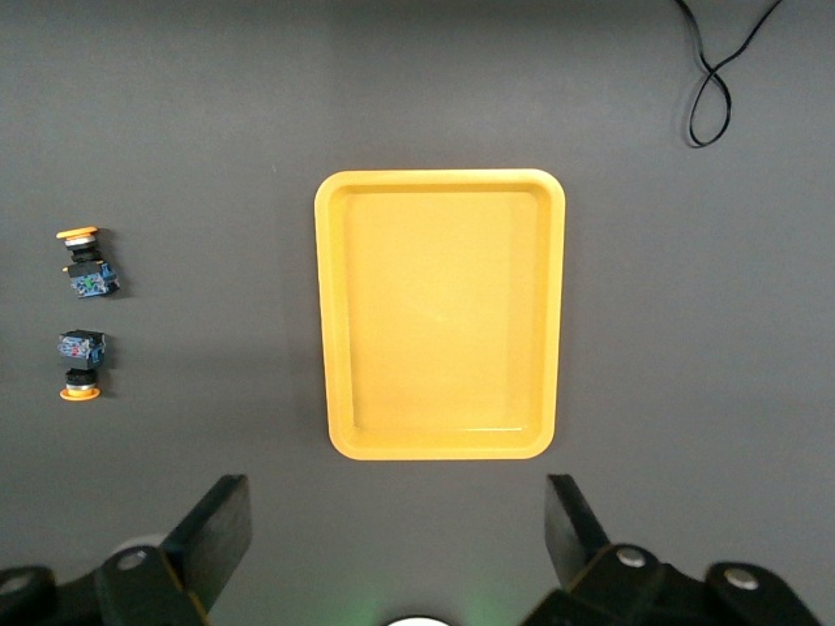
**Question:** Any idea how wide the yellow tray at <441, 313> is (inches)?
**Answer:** 10.4 in.

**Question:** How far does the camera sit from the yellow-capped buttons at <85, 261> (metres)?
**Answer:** 0.561 m.

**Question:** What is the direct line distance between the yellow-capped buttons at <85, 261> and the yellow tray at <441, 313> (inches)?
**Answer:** 16.0 in.

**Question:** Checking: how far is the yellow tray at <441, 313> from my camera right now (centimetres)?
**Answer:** 58.6 cm.

